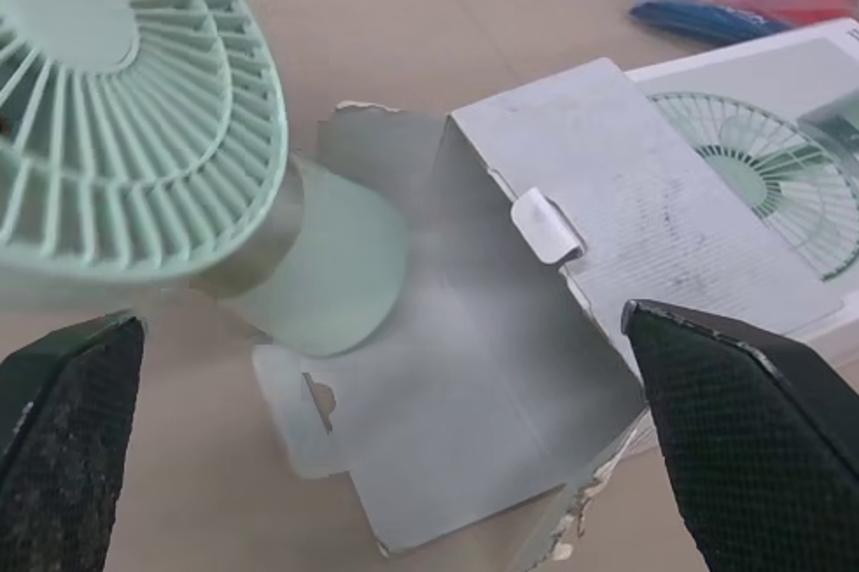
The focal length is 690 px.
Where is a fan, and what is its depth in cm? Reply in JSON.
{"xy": [786, 177], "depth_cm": 28.3}
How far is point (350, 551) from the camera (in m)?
0.263
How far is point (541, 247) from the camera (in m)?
0.250
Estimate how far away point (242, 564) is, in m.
0.259
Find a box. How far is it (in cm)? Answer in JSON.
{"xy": [557, 203], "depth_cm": 26.1}
